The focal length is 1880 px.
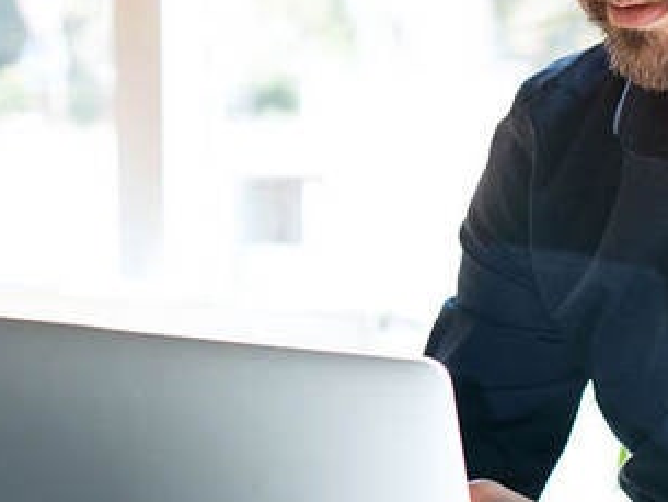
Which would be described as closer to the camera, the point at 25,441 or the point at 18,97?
the point at 25,441

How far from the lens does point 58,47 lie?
9.54ft

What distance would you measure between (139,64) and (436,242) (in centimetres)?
53

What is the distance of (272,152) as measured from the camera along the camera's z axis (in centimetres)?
280

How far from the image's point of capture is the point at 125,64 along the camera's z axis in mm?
2834

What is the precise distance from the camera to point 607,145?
1.51 m

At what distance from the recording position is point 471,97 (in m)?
2.63

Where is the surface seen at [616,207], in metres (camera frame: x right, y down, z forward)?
(0.22, -0.03, 1.48)

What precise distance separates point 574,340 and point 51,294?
157cm

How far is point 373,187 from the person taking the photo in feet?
8.87

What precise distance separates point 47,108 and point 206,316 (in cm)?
42

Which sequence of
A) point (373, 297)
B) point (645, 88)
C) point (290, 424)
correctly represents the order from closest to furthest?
1. point (290, 424)
2. point (645, 88)
3. point (373, 297)

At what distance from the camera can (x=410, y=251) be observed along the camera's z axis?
8.85 feet

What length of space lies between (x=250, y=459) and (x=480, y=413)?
67 centimetres

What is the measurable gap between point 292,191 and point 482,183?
124 cm

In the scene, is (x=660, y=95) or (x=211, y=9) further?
(x=211, y=9)

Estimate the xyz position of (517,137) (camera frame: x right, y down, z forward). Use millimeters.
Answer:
(154, -95, 1562)

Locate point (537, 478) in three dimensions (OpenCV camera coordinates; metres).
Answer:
(0.16, 0.18, 1.49)

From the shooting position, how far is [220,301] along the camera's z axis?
2845 millimetres

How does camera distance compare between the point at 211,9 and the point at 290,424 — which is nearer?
the point at 290,424

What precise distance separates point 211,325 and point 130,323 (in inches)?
4.7

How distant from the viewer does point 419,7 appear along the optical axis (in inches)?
105

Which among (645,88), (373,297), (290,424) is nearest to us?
(290,424)
